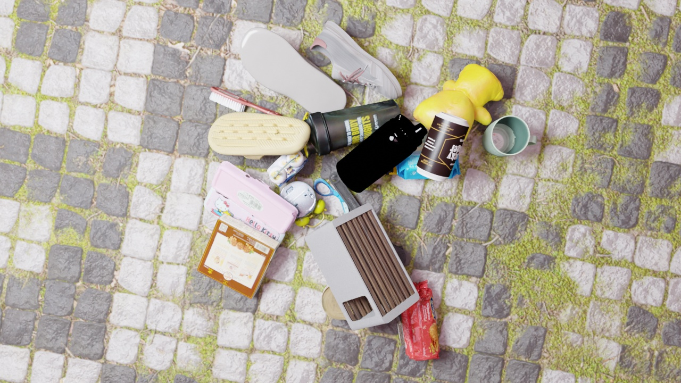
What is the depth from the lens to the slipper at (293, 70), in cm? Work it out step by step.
Edge pixels: (248, 31), (339, 109)
Actual size across the view ≈ 27.0 cm
Apparent size = √((339 − 248)² + (109 − 31)²) = 120 px
Focal length ≈ 490 px
Distance from the camera = focal length × actual size ÷ apparent size = 490 × 27.0 ÷ 120 = 110.2 cm
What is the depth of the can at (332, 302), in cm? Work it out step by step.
Edge pixels: (326, 287), (343, 320)
Actual size across the view ≈ 8.3 cm
Apparent size = √((343 − 326)² + (320 − 287)²) = 37 px
Distance from the camera = focal length × actual size ÷ apparent size = 490 × 8.3 ÷ 37 = 109.9 cm
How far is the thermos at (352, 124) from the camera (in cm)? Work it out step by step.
Edge pixels: (310, 128), (400, 113)
Actual size across the view ≈ 20.2 cm
Apparent size = √((400 − 310)² + (128 − 113)²) = 91 px
Distance from the camera = focal length × actual size ÷ apparent size = 490 × 20.2 ÷ 91 = 108.8 cm
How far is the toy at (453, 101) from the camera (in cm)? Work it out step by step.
Edge pixels: (426, 129), (494, 74)
Actual size across the view ≈ 18.8 cm
Apparent size = √((494 − 426)² + (129 − 74)²) = 87 px
Distance from the camera = focal length × actual size ÷ apparent size = 490 × 18.8 ÷ 87 = 105.9 cm
